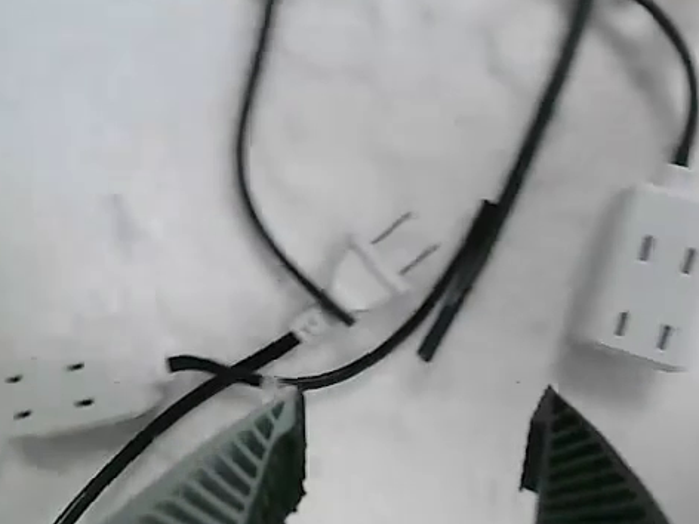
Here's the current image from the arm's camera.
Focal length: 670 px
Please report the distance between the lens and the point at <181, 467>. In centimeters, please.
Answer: 10.0 centimeters.
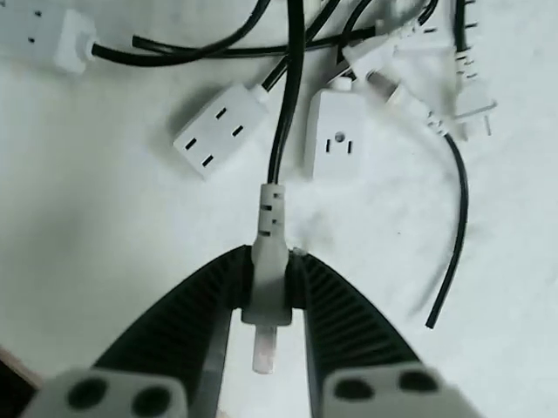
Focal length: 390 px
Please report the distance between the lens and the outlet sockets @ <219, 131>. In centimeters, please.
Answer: 20.1 centimeters.
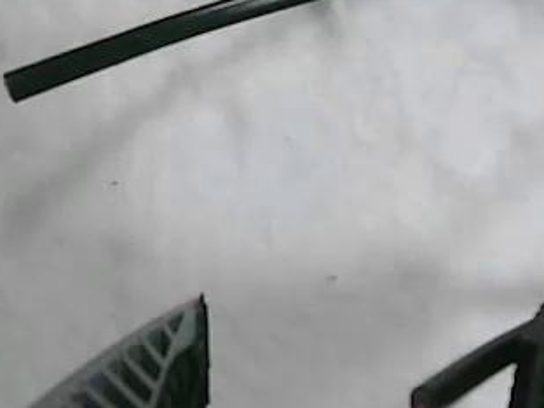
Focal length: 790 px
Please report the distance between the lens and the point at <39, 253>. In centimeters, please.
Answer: 16.8 centimeters.
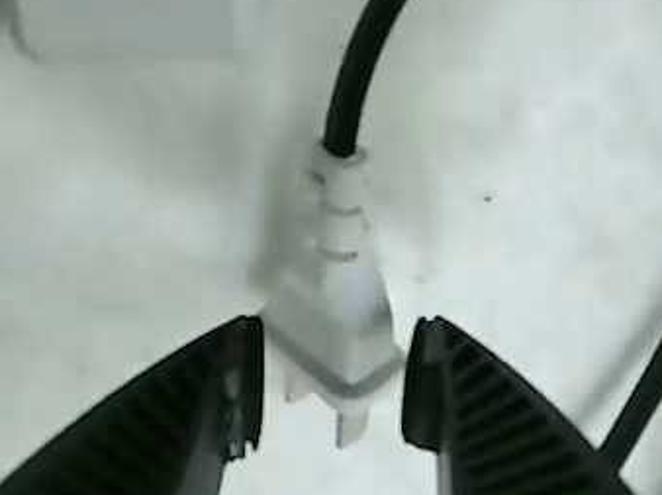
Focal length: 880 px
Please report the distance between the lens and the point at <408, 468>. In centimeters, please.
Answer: 16.2 centimeters.
